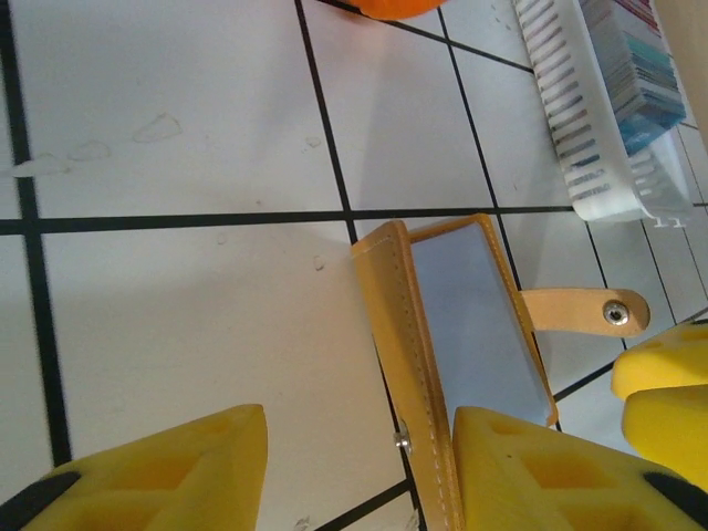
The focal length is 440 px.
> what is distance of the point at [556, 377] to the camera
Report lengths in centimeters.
22.5 centimeters
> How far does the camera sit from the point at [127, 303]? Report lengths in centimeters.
11.5 centimeters
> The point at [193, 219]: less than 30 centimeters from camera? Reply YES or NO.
YES
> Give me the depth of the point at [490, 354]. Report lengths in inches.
7.3 inches
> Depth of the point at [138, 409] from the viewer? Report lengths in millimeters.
111 millimeters
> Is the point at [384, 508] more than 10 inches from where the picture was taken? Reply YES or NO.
NO
